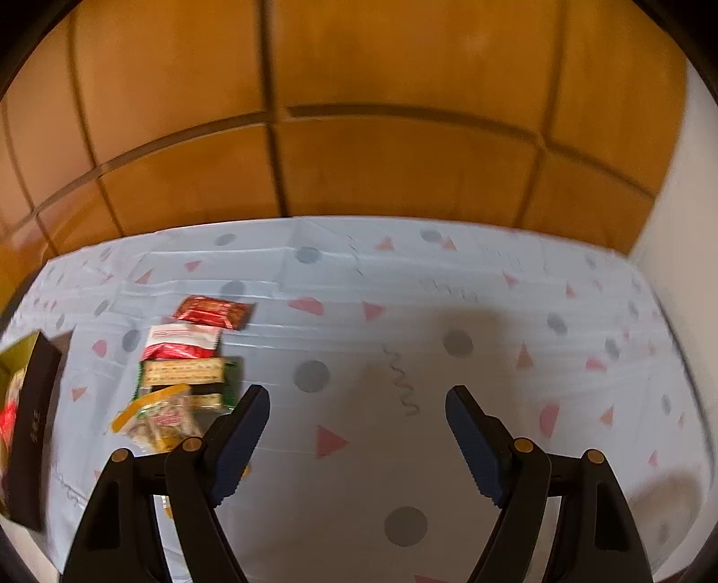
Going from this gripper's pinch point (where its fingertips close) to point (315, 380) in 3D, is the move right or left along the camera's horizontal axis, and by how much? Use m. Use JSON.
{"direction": "left", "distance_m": 0.036}

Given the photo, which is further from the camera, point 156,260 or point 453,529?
point 156,260

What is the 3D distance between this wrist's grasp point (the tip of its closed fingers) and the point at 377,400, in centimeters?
9.4

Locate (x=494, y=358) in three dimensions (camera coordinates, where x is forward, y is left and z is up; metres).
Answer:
(0.241, -0.132, -0.044)

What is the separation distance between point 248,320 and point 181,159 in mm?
303

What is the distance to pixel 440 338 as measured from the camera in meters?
0.256

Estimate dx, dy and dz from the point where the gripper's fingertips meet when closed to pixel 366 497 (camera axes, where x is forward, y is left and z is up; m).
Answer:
(0.036, -0.005, -0.095)

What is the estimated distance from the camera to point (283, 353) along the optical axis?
0.241m

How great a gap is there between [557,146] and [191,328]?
54.5 cm

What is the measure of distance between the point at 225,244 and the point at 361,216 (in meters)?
0.199

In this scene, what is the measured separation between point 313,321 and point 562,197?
0.451m

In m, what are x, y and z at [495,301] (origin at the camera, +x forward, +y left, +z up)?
(0.288, -0.158, 0.014)

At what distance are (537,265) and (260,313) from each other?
1.213 feet

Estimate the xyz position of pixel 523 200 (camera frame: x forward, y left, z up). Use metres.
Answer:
(0.365, -0.272, 0.184)

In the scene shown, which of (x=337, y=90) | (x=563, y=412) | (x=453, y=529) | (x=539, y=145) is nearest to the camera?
(x=453, y=529)

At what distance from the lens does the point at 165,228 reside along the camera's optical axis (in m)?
0.410

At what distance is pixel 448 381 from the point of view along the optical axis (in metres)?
0.227

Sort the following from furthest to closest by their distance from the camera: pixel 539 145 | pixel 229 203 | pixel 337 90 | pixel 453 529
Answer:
1. pixel 229 203
2. pixel 539 145
3. pixel 337 90
4. pixel 453 529

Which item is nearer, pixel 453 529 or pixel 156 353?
pixel 453 529

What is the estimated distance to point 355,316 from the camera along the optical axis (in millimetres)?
271

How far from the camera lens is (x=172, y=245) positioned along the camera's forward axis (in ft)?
1.140

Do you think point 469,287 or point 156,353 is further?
point 469,287

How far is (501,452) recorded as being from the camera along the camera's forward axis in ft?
0.224

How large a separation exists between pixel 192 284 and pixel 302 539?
29.3 cm

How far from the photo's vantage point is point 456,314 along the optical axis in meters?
0.275

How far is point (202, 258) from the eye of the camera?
0.324 metres

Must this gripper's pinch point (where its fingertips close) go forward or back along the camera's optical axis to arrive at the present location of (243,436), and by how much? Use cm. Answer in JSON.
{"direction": "back", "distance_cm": 4.5}
